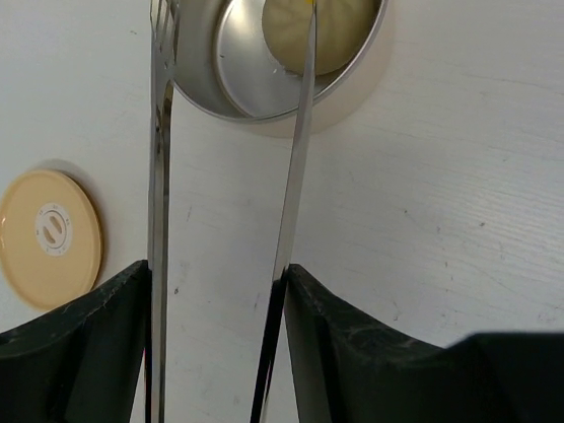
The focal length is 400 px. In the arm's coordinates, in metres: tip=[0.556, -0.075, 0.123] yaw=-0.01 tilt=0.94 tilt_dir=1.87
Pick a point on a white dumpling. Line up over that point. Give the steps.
White dumpling: pixel (346, 2)
Spot straight below the gripper: (288, 253)
Error right in the picture ≈ 0.039 m
Error up in the picture ≈ 0.124 m
Picture right, in the arm's axes = (cos(yaw), sin(yaw)) = (cos(-0.01), sin(-0.01)) = (1.000, -0.010)
Picture up, in the arm's axes = (-sin(yaw), cos(yaw)) = (0.010, 1.000)
Move = error right · picture right + error up · picture up = 0.039 · (1.000, -0.010) + 0.124 · (0.010, 1.000) = (0.040, 0.124) m
Goal = tip + move = (0.556, -0.075) + (0.040, 0.124) = (0.596, 0.049) m
Distance to move = √(0.040² + 0.124²) = 0.130 m
Already lined up (within 0.02 m)? 0.130 ≥ 0.02, so no
